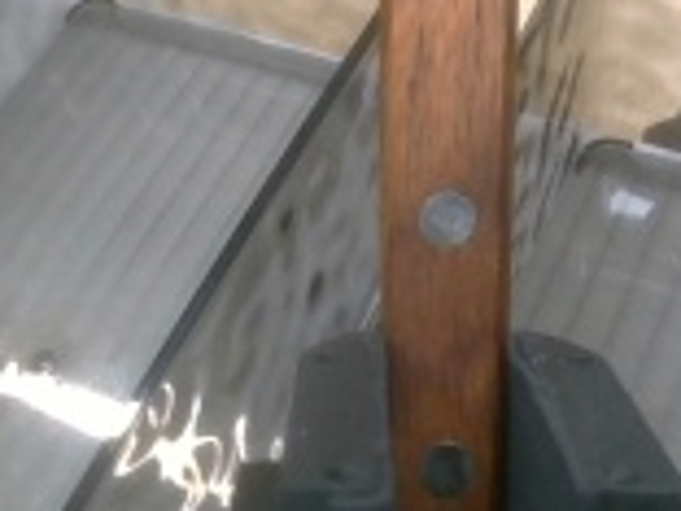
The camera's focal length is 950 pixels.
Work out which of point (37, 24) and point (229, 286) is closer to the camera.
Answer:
point (229, 286)
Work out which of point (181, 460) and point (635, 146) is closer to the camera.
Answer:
point (181, 460)
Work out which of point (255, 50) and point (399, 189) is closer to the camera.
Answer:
point (399, 189)
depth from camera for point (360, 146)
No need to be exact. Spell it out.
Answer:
twenty-two centimetres
